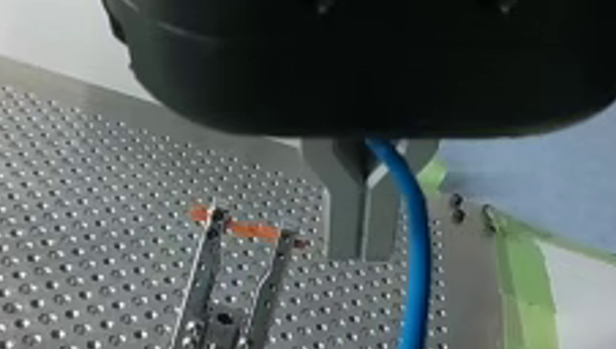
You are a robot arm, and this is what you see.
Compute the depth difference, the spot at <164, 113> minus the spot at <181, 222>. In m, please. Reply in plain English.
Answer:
Around 0.16 m, I think.
